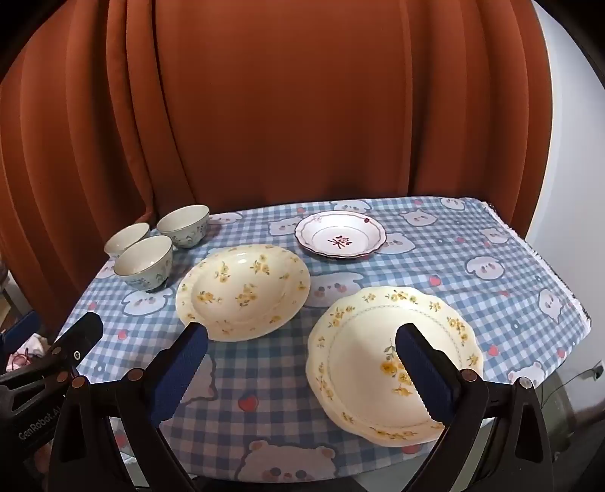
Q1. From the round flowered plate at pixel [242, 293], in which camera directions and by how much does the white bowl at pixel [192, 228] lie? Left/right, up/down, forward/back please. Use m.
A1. 0.126 m to the left / 0.116 m up / 0.072 m forward

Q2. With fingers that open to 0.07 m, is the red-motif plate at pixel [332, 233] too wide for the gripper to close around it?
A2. yes

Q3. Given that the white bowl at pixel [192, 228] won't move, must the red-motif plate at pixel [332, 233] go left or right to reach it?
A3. left

